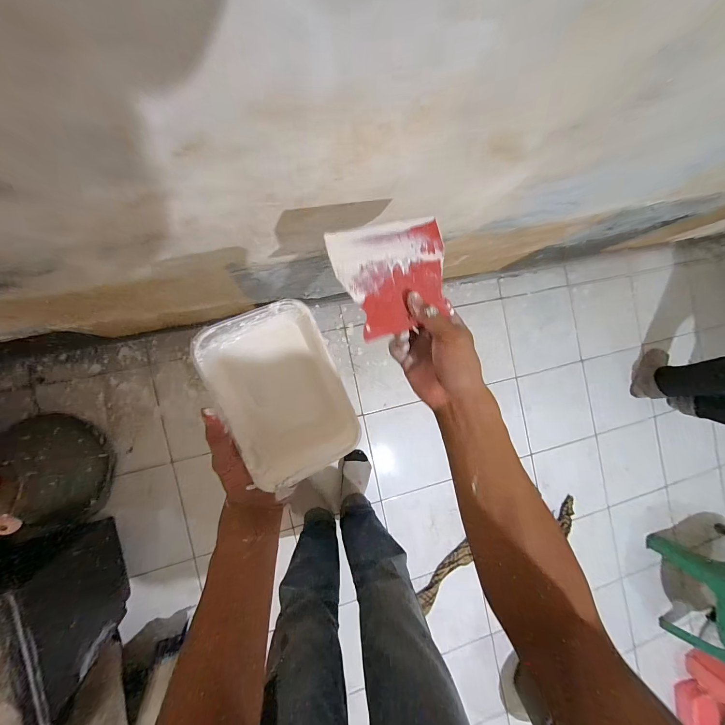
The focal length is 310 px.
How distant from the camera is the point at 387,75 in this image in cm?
20.7

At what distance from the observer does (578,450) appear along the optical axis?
47.81 inches

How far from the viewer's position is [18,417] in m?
0.852

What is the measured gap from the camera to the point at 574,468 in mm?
1228

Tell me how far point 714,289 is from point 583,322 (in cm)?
56.0

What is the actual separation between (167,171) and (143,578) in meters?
1.139

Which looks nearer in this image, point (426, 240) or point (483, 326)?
point (426, 240)

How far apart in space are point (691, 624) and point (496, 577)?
1678 mm

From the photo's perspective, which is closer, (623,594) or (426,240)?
(426,240)

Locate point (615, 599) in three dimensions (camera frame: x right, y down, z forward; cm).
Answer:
(99.8, 93.3, 121.9)

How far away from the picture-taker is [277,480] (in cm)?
32.2

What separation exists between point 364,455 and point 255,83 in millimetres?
964

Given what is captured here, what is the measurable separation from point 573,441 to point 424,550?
2.381 ft

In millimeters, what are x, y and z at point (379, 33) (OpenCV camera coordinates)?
(10, -197, 185)

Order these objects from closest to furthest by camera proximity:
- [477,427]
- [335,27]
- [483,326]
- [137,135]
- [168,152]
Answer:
[335,27]
[137,135]
[168,152]
[477,427]
[483,326]

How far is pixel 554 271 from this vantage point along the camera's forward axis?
1.143 m

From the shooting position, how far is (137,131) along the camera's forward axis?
20.4 centimetres

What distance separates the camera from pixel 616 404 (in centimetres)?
117.1

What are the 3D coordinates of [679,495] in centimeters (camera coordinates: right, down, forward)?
(126.5, 53.1, 123.1)

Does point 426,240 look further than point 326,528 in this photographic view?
No

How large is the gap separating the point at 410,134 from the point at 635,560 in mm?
1694

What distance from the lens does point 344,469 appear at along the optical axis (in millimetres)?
974

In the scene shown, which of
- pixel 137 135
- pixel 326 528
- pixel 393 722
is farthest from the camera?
pixel 326 528
